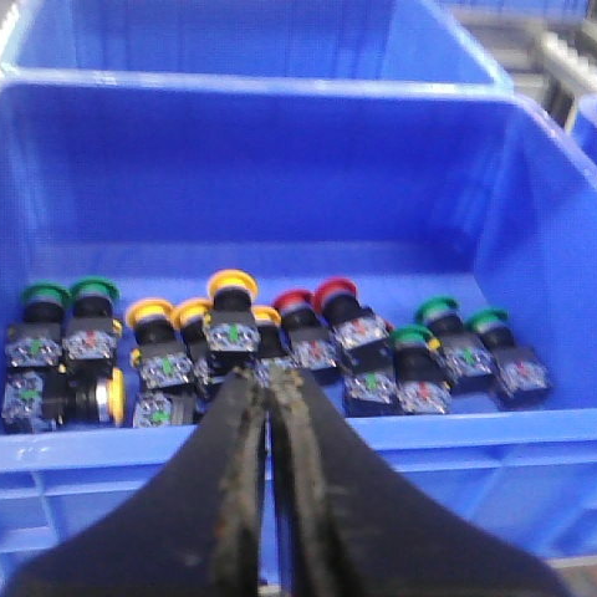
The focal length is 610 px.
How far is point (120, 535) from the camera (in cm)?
6.2
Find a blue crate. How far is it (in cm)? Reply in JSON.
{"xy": [407, 40], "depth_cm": 72.0}
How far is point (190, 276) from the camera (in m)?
0.539
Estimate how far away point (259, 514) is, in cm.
9.3
